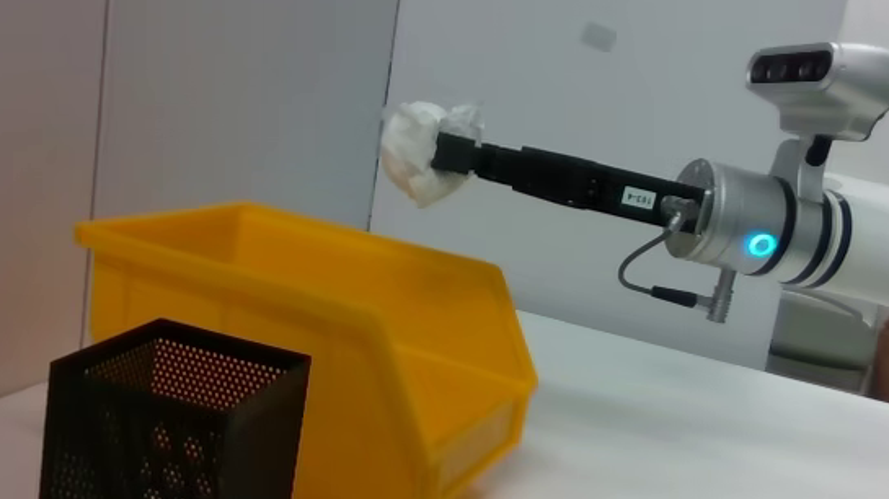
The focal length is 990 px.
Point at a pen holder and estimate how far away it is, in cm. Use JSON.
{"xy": [172, 434], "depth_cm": 34.7}
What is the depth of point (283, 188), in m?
0.83
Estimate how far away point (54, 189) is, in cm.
59.4
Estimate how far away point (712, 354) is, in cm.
93.5
